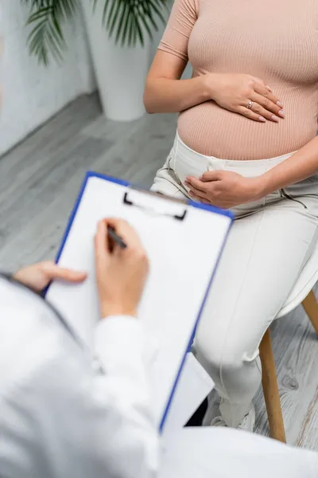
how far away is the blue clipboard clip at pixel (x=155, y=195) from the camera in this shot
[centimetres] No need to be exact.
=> The depth is 117cm.
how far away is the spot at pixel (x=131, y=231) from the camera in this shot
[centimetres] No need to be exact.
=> The depth is 113cm.
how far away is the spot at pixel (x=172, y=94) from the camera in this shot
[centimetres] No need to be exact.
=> The depth is 160cm.
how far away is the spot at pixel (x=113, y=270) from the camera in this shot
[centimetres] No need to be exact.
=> The depth is 110cm.
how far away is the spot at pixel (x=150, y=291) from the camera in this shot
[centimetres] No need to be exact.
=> The depth is 115cm.
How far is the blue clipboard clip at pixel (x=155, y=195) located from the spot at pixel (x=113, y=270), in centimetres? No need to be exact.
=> They're about 13cm apart.
